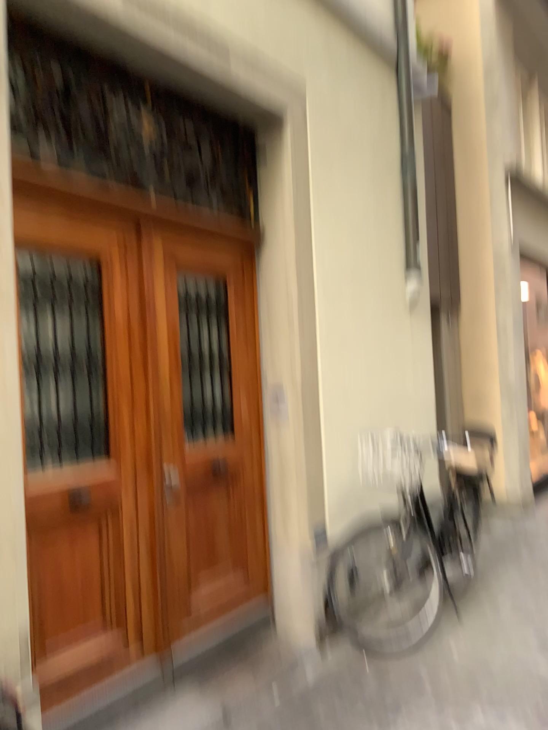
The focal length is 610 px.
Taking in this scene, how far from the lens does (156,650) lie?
273 cm

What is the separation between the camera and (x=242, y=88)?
3.00m

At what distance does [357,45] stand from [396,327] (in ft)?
6.20

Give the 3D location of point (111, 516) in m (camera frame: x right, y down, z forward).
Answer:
(-0.70, 0.65, 2.60)

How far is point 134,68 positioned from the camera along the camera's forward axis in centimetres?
285

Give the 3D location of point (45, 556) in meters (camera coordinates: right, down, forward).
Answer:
(-0.88, 0.74, 2.34)

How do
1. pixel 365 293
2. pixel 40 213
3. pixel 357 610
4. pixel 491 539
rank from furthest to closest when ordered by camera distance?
pixel 491 539
pixel 365 293
pixel 357 610
pixel 40 213

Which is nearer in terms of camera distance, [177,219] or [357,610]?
[177,219]

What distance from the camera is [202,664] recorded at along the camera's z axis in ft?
9.43

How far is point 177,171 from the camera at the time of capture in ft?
9.46

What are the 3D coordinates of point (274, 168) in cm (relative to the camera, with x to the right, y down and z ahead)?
(-1, -105, 329)

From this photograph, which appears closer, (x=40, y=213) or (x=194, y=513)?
(x=40, y=213)

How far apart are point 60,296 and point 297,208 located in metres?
1.42

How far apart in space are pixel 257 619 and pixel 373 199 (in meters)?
2.71

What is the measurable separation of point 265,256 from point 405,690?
2207 millimetres

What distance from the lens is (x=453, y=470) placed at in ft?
13.4

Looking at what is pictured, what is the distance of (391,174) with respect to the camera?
433 cm

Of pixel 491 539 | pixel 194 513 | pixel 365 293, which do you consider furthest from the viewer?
pixel 491 539

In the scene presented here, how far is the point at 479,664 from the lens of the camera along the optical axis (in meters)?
2.98

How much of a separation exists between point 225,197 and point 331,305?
2.81ft

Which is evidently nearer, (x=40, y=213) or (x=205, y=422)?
(x=40, y=213)

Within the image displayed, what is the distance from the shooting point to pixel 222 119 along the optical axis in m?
3.34

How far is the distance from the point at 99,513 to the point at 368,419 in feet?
6.40
